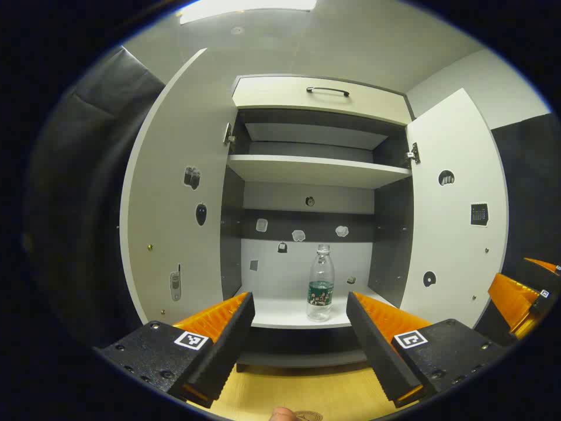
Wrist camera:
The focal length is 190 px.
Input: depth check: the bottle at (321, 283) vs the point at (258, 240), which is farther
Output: the point at (258, 240)
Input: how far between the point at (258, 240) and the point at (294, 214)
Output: 16.0 cm
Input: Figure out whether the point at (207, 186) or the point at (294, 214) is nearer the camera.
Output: the point at (207, 186)
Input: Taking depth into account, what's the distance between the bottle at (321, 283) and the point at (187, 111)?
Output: 46.4 cm
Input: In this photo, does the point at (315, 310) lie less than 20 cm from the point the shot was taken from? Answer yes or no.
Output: no
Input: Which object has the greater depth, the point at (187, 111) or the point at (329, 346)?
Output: the point at (329, 346)
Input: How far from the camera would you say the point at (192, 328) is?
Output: 8.2 cm
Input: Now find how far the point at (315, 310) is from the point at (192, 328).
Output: 39.9 cm
